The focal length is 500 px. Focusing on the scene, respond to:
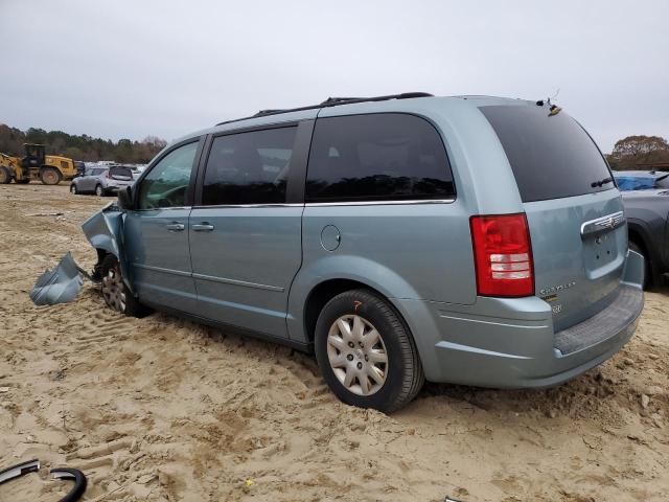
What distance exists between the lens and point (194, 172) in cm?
390

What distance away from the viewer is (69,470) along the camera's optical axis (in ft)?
7.85

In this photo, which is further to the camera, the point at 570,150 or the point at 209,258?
the point at 209,258

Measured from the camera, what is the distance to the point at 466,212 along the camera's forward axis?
2.36 m

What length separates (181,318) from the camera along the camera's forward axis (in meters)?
4.64

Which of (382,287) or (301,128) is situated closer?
(382,287)

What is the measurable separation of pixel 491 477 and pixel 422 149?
165 centimetres

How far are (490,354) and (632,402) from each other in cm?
125

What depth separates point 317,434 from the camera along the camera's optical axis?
2.70 m

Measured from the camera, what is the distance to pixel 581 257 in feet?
8.44

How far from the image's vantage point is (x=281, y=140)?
10.9 feet

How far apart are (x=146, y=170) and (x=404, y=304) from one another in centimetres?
296

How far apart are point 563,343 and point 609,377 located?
115 cm

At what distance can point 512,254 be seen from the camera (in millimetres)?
2305

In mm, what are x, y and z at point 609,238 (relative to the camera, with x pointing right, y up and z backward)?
(1605, 70, -2893)

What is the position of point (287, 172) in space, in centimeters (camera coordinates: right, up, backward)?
(-30, 51, -319)

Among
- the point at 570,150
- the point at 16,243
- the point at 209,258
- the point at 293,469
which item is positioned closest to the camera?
the point at 293,469

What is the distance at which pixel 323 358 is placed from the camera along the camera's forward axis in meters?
3.03

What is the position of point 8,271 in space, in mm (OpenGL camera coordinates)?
(-4540, -284, -6922)

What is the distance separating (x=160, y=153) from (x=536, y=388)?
11.6 ft

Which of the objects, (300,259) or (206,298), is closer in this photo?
(300,259)

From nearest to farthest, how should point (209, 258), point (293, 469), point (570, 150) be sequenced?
point (293, 469)
point (570, 150)
point (209, 258)

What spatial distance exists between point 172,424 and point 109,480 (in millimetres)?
524
